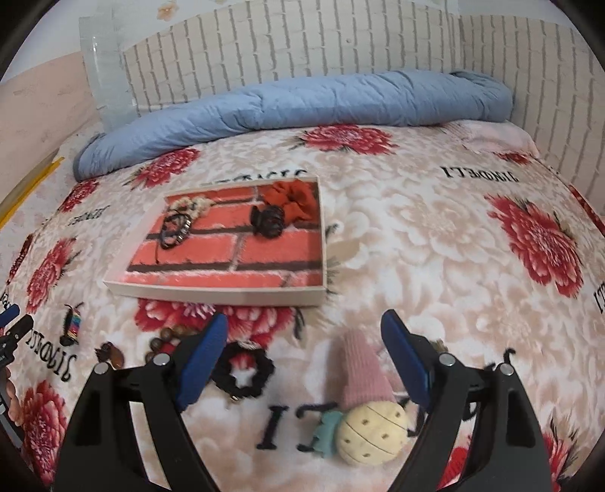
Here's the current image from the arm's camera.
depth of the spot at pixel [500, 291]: 22.6 centimeters
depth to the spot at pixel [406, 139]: 59.1 centimeters
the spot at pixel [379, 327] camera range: 23.2 centimeters
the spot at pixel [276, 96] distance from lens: 67.8 centimeters
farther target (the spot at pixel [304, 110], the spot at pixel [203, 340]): the spot at pixel [304, 110]
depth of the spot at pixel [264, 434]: 16.1 centimeters
